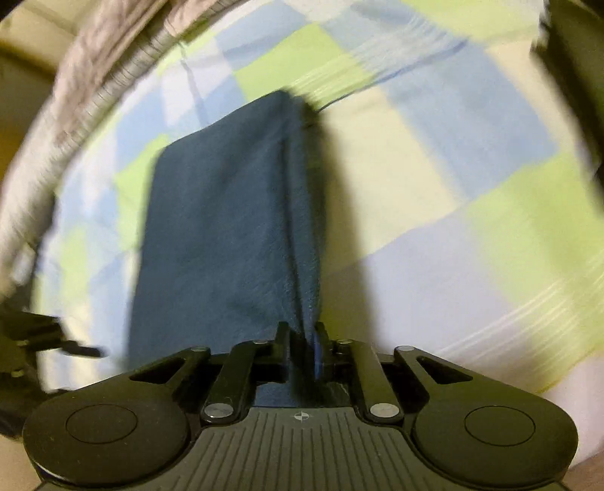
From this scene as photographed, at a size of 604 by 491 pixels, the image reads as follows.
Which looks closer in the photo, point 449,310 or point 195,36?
point 449,310

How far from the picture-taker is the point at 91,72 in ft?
1.391

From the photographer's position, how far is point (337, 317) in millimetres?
209

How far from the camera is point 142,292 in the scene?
256mm

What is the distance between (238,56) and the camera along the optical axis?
0.310 m

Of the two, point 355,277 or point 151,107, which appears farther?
point 151,107

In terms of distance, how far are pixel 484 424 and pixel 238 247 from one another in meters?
0.177

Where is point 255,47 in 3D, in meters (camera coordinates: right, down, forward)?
(-0.058, -0.295, 0.300)

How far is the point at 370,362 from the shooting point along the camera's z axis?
83mm

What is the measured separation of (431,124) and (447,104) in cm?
3.0

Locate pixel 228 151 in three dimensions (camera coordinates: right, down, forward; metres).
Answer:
(-0.057, -0.093, 0.218)

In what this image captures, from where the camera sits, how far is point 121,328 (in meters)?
0.315

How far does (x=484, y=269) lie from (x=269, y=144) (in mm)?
183

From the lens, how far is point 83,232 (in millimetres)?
412

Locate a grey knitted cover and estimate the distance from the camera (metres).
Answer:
[94,76], 0.435 metres

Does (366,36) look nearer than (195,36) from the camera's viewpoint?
Yes

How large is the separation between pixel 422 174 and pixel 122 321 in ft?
1.239

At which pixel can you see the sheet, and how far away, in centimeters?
(433,181), 19.4 centimeters

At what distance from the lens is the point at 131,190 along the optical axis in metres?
0.353
